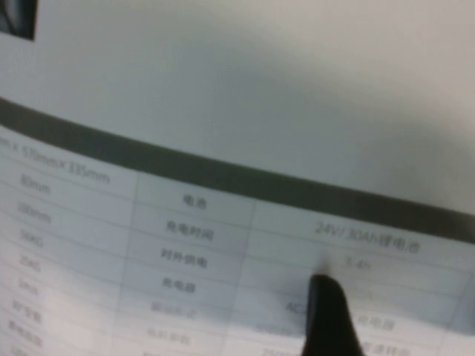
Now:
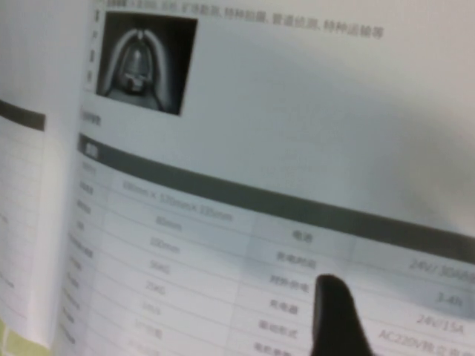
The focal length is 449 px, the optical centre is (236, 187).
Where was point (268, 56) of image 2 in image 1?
out of view
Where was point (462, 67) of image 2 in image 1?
out of view
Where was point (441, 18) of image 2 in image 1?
out of view
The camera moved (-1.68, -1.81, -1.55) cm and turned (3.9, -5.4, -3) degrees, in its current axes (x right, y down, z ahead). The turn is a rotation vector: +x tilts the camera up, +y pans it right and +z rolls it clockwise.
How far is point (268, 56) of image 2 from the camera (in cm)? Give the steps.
Same point in image 1: out of view, so can't triangulate
Estimated depth ≈ 15.2 cm
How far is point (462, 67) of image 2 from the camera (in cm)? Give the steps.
Same point in image 1: out of view, so can't triangulate
Estimated depth ≈ 13.1 cm
